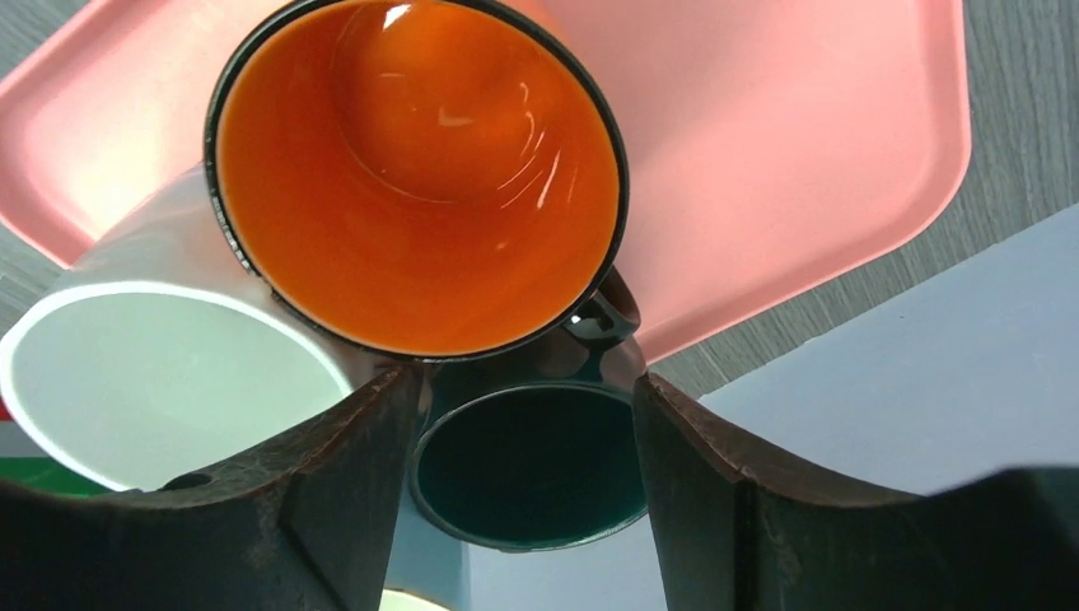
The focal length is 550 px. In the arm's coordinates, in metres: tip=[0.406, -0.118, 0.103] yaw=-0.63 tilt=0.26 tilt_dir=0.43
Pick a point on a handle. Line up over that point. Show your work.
Handle: at (605, 321)
Going straight down, the gripper lands at: (517, 352)
Gap right in the image: about 0.028 m
Gap up in the image: about 0.001 m
Image right, in the arm's axes = (cos(yaw), sin(yaw)) = (cos(-0.63), sin(-0.63)) = (0.808, -0.589)
Image up, in the arm's axes = (-sin(yaw), cos(yaw)) = (0.589, 0.808)
Move = gap right * image right + gap up * image up = 0.028 * (0.808, -0.589) + 0.001 * (0.589, 0.808) = (0.023, -0.016) m
Target = tip + move = (0.406, -0.118) + (0.023, -0.016) = (0.429, -0.134) m
Length of the move = sqrt(0.023^2 + (-0.016)^2) = 0.028 m
Lined up before moving (within 0.02 m)? 0.028 >= 0.02, so no
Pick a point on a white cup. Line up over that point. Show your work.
White cup: at (163, 368)
Going straight down, the gripper lands at: (517, 352)
Gap right in the image: about -0.117 m
Gap up in the image: about -0.022 m
Image right, in the arm's axes = (cos(yaw), sin(yaw)) = (cos(-0.63), sin(-0.63)) = (0.808, -0.589)
Image up, in the arm's axes = (-sin(yaw), cos(yaw)) = (0.589, 0.808)
Move = gap right * image right + gap up * image up = -0.117 * (0.808, -0.589) + (-0.022) * (0.589, 0.808) = (-0.107, 0.051) m
Target = tip + move = (0.406, -0.118) + (-0.107, 0.051) = (0.299, -0.067) m
Length of the move = sqrt((-0.107)^2 + 0.051^2) = 0.119 m
Lined up before moving (within 0.02 m)? 0.119 >= 0.02, so no
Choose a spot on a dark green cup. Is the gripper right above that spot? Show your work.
Dark green cup: at (526, 470)
Going straight down, the gripper lands at: (517, 352)
Gap right in the image: about 0.005 m
Gap up in the image: about -0.076 m
Image right, in the arm's axes = (cos(yaw), sin(yaw)) = (cos(-0.63), sin(-0.63)) = (0.808, -0.589)
Image up, in the arm's axes = (-sin(yaw), cos(yaw)) = (0.589, 0.808)
Move = gap right * image right + gap up * image up = 0.005 * (0.808, -0.589) + (-0.076) * (0.589, 0.808) = (-0.041, -0.064) m
Target = tip + move = (0.406, -0.118) + (-0.041, -0.064) = (0.365, -0.182) m
Length of the move = sqrt((-0.041)^2 + (-0.064)^2) = 0.076 m
Lined up (within 0.02 m)? 0.076 >= 0.02, so no
